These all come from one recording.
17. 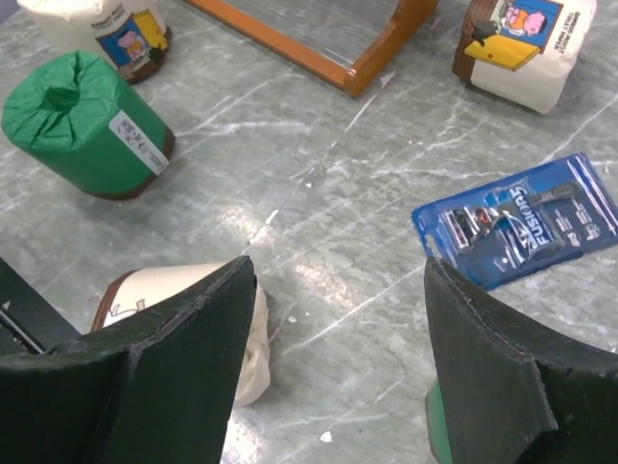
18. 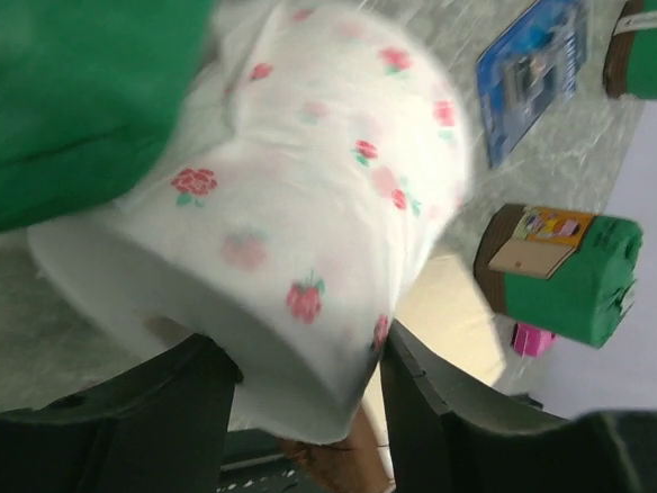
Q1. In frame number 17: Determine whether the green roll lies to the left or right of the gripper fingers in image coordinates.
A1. left

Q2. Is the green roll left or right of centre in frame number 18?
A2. right

